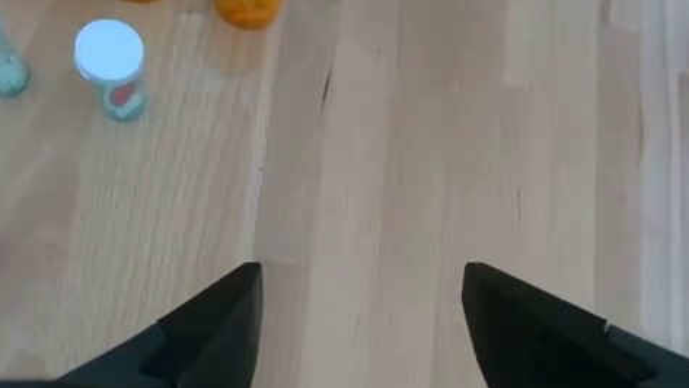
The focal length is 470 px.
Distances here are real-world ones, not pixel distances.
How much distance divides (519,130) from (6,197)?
1.156ft

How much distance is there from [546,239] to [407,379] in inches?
6.24

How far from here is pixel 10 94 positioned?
0.734 ft

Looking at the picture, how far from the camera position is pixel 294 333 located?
29.9 centimetres

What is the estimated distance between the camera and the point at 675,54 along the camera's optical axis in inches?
18.36

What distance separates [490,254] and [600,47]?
225 millimetres

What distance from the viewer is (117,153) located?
0.24 m

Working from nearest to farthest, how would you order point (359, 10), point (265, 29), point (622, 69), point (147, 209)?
point (147, 209)
point (265, 29)
point (359, 10)
point (622, 69)

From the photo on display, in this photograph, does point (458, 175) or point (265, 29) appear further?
point (458, 175)

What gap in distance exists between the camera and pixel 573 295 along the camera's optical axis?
37.8 cm

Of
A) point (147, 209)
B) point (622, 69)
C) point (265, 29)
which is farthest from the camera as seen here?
point (622, 69)

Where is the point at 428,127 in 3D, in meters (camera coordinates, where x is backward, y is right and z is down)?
(-0.360, 0.062, -0.049)

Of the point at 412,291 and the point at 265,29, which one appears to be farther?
the point at 412,291

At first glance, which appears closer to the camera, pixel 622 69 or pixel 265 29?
pixel 265 29

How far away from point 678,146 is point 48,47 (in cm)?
50.3

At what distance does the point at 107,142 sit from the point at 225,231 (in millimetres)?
77

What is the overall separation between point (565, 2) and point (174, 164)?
0.37 meters

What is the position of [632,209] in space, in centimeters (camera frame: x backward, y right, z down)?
(-41.4, 24.4, 1.3)

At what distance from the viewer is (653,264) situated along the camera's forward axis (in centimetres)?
41.1

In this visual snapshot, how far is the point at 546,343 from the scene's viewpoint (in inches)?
3.05

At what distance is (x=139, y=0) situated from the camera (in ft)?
0.84

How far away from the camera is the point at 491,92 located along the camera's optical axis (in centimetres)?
38.6

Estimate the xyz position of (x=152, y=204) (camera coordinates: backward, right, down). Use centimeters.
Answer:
(-24.1, -10.1, 0.6)
